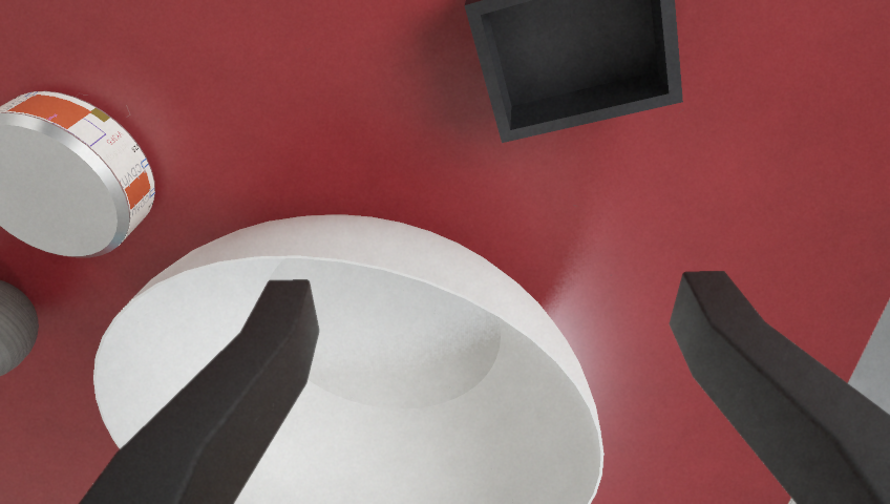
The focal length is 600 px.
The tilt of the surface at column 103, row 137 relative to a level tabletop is 90 deg.
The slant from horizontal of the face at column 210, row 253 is 85 deg.
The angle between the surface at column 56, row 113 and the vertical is 0 deg.
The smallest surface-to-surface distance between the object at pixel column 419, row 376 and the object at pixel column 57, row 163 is 4.1 cm.
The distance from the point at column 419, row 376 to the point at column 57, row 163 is 23.5 cm.
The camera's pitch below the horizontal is 53 deg.
